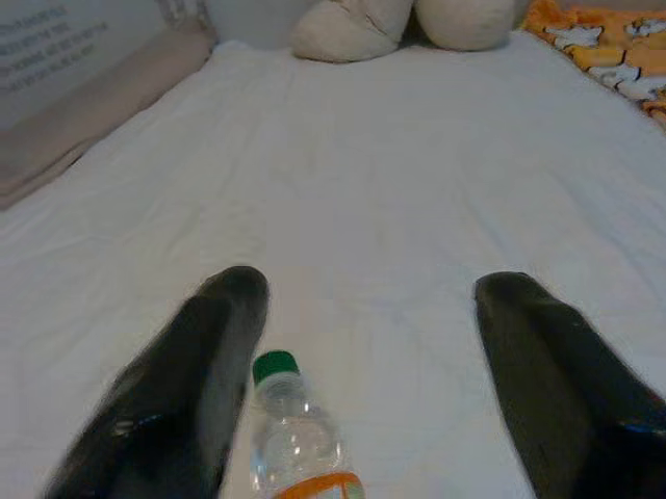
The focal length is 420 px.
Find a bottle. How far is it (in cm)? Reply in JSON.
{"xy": [302, 462], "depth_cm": 21.2}
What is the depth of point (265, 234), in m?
0.432
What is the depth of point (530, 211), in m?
0.426
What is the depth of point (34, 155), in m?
0.578
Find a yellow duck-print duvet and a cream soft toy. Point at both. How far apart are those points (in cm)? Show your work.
Yellow duck-print duvet: at (618, 47), depth ~ 78.9 cm
Cream soft toy: at (340, 30), depth ~ 85.7 cm
Difference in the image plane ~ 52.7 cm
Depth difference = 85.7 - 78.9 = 6.8 cm
Straight-line distance = sqrt(difference in the image plane**2 + depth difference**2) = sqrt(52.7**2 + 6.8**2) = 53.1 cm
